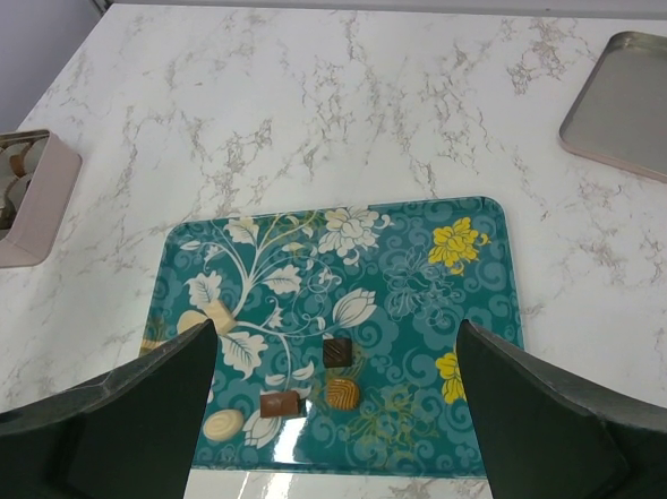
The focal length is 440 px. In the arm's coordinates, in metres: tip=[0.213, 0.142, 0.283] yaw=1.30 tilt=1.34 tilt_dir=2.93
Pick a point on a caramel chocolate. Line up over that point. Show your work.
Caramel chocolate: at (278, 404)
Going straight down, the gripper lands at: (405, 432)
Gap right in the image ≈ -0.113 m
Gap up in the image ≈ 0.026 m
Image right, in the arm's axes = (cos(yaw), sin(yaw)) = (cos(1.30), sin(1.30)) = (0.267, 0.964)
Image up, in the arm's axes = (-sin(yaw), cos(yaw)) = (-0.964, 0.267)
Move = gap right × image right + gap up × image up = -0.113 × (0.267, 0.964) + 0.026 × (-0.964, 0.267) = (-0.055, -0.102) m
Goal = tip + move = (0.213, 0.142) + (-0.055, -0.102) = (0.158, 0.040) m
Length of the move = √((-0.055)² + (-0.102)²) = 0.116 m
Lined up before the move (within 0.02 m)? 0.116 ≥ 0.02, so no
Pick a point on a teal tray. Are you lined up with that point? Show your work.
Teal tray: at (388, 276)
Going straight down, the gripper lands at: (405, 432)
Gap right in the image ≈ -0.007 m
Gap up in the image ≈ 0.150 m
Image right, in the arm's axes = (cos(yaw), sin(yaw)) = (cos(1.30), sin(1.30)) = (0.267, 0.964)
Image up, in the arm's axes = (-sin(yaw), cos(yaw)) = (-0.964, 0.267)
Move = gap right × image right + gap up × image up = -0.007 × (0.267, 0.964) + 0.150 × (-0.964, 0.267) = (-0.146, 0.033) m
Goal = tip + move = (0.213, 0.142) + (-0.146, 0.033) = (0.067, 0.175) m
Length of the move = √((-0.146)² + 0.033²) = 0.150 m
Lined up (within 0.02 m)? 0.150 ≥ 0.02, so no
